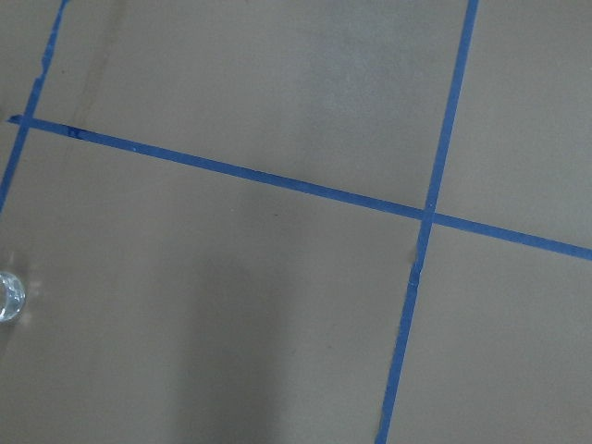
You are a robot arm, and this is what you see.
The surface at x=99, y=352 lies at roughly 393 mm from the camera.
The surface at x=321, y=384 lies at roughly 386 mm from the camera.
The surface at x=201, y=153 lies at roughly 414 mm from the camera.
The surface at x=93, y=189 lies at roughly 411 mm from the camera.
